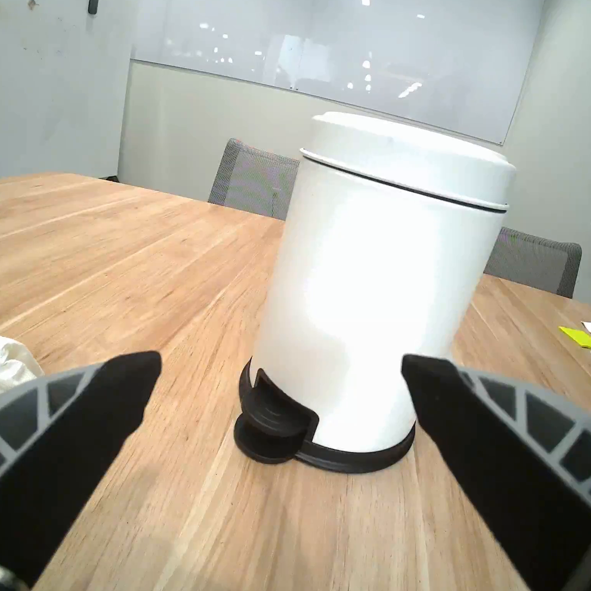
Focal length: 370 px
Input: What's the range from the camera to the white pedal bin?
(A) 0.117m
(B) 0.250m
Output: (B) 0.250m
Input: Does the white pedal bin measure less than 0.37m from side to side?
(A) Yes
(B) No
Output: (A) Yes
